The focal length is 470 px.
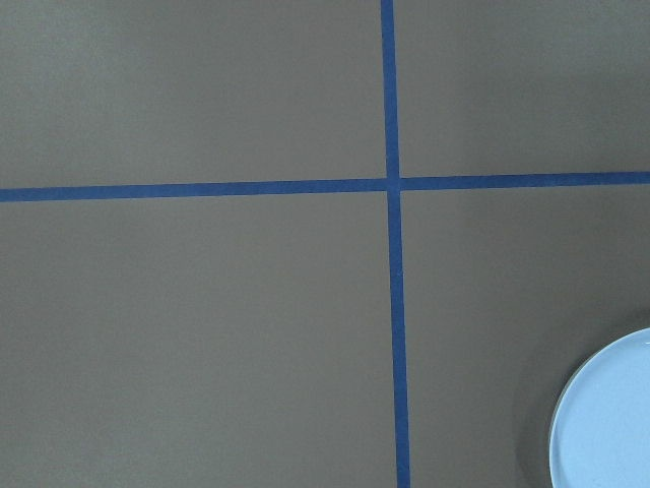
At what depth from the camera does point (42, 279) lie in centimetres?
36.1

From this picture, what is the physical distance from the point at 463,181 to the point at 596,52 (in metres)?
0.145

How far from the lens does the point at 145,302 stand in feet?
1.180

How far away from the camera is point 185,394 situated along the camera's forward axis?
357 mm

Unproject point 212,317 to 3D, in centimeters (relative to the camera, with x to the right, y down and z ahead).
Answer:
(-8.5, 5.4, 35.9)

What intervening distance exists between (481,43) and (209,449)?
37.4cm

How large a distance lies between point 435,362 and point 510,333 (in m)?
0.061

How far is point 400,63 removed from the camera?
0.365 meters

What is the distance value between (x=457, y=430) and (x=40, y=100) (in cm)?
40.8

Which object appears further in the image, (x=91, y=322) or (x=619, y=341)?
(x=91, y=322)

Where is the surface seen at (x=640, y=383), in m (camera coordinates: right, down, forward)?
(0.235, 0.103, 0.350)

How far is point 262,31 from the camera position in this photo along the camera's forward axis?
36.6cm

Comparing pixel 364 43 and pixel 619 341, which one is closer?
pixel 619 341

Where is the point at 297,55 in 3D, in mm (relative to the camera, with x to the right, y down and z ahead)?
(-22, -148, 365)

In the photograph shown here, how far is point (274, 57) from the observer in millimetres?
366

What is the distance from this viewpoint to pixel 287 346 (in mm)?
357

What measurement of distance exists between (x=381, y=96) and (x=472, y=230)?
125mm

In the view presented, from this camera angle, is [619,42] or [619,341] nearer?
[619,341]

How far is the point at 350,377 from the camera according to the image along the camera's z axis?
35.6 cm

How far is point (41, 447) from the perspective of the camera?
1.170 ft

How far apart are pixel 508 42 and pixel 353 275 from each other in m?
0.216
